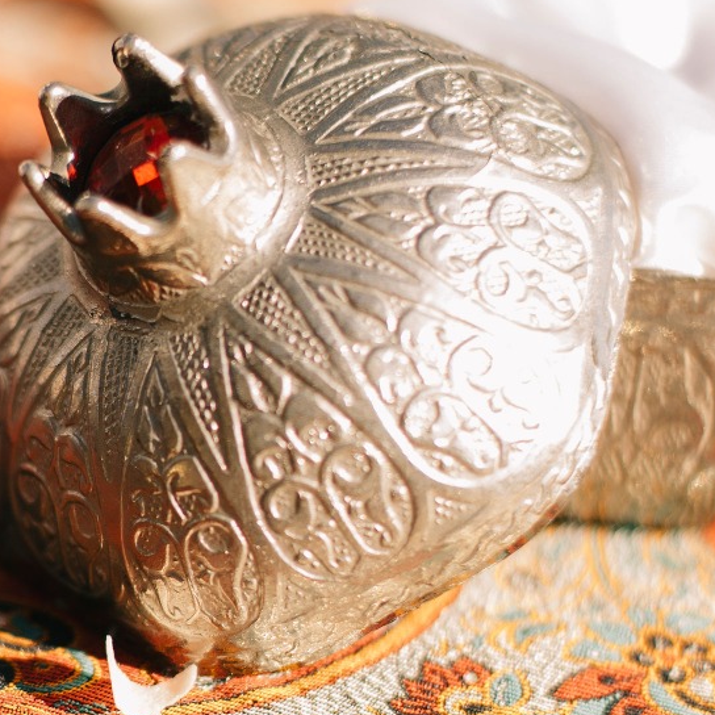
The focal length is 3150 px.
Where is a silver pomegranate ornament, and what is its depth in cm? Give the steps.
Position in the image: (299, 334)
Endpoints: (24, 543), (577, 117)
Apparent size = √((577 − 24)² + (543 − 117)²) = 698 px
Actual size ≈ 8.1 cm
Distance = focal length × actual size / apparent size = 3150 × 8.1 / 698 = 36.6 cm
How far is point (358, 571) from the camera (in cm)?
36.3
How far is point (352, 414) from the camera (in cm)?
35.8
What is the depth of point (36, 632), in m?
0.39
